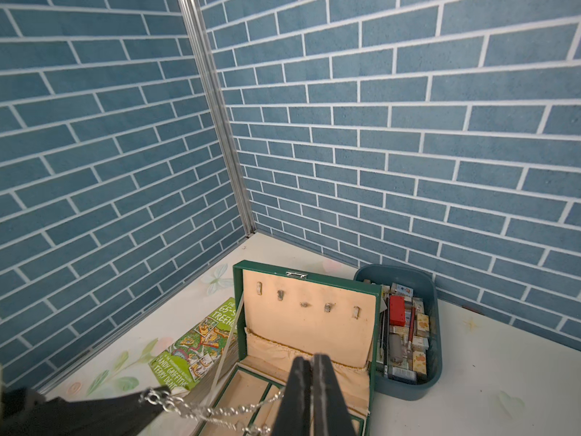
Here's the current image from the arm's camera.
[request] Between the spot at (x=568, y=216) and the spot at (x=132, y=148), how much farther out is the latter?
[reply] The spot at (x=132, y=148) is farther by 26.4cm.
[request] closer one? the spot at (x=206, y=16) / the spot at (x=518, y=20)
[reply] The spot at (x=518, y=20) is closer to the camera.
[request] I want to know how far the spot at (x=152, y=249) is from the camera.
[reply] Close to 69.1cm.
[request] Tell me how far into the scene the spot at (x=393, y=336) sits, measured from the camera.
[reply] Around 45.0cm.
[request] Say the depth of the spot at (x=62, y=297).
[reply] It's 56.2cm away.
